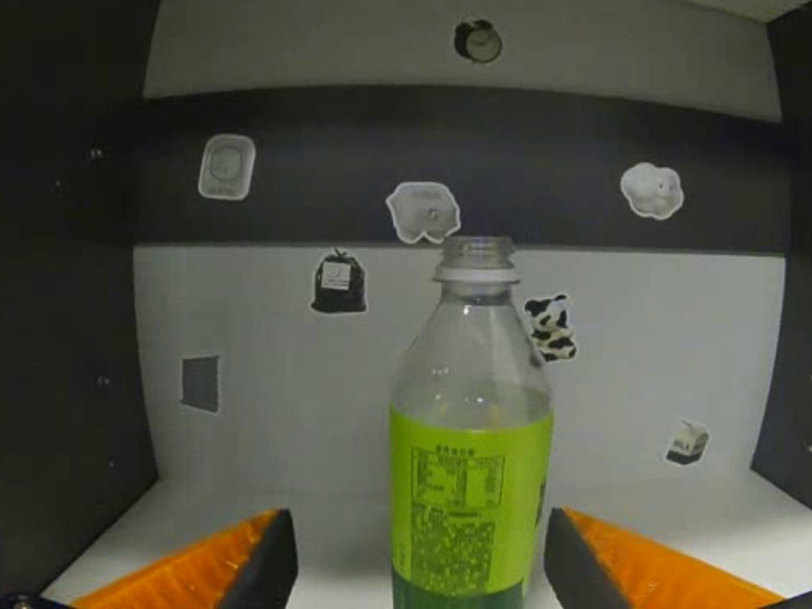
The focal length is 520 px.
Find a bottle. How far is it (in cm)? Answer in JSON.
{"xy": [466, 387], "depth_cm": 16.5}
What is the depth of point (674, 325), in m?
0.340
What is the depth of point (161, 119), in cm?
30.5
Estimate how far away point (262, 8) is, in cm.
30.4
